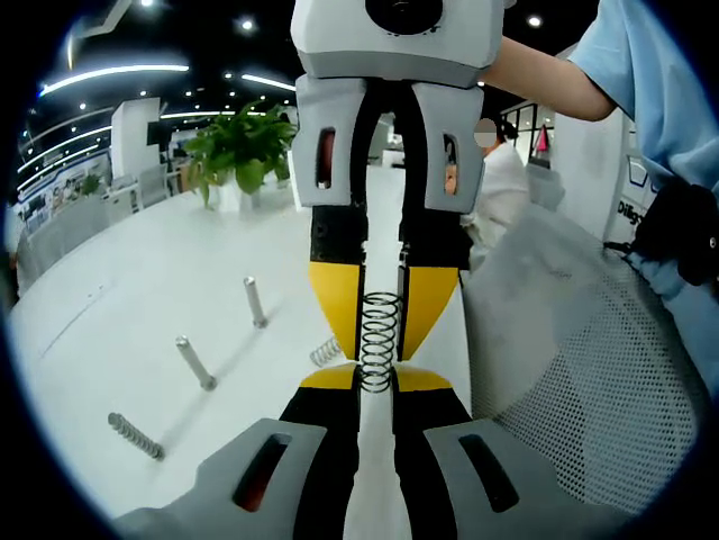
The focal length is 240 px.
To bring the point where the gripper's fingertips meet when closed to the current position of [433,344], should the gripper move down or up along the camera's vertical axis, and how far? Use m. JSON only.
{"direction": "down", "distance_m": 0.026}

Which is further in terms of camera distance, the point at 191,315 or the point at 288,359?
the point at 191,315

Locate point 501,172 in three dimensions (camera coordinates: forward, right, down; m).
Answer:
(0.767, 0.513, -0.351)

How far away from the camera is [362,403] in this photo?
0.170 meters

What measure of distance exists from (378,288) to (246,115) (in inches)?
20.30

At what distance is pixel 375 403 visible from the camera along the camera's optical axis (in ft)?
0.561

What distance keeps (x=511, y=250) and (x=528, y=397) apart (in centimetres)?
17.3

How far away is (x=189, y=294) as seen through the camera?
26.4 cm

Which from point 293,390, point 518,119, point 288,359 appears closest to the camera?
point 293,390

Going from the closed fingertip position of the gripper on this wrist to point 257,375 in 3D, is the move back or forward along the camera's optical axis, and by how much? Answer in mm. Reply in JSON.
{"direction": "forward", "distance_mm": 66}

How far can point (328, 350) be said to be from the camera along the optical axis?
208mm

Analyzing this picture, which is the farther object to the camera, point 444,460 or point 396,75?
point 396,75

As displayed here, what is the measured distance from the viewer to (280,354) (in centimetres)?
20.7

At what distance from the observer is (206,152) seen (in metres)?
0.466

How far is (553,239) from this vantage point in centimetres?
19.4

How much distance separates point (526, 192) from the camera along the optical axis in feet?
2.502

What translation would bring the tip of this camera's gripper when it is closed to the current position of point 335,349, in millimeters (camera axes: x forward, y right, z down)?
(97, -35, 22)

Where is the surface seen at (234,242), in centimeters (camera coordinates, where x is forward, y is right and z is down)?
(41.4, -26.4, -4.2)

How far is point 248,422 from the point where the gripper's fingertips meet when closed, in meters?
0.120

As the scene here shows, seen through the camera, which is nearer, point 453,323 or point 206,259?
point 453,323

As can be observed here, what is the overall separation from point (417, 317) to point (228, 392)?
0.179 metres

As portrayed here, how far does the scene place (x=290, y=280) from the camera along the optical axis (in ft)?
1.043

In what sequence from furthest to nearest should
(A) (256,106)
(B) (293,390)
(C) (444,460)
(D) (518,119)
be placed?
(D) (518,119) > (A) (256,106) > (B) (293,390) > (C) (444,460)

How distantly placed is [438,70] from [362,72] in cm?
3.1

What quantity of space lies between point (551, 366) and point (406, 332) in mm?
169

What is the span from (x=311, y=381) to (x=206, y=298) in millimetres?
263

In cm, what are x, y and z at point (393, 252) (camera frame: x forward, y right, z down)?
(41.7, 4.4, -2.0)
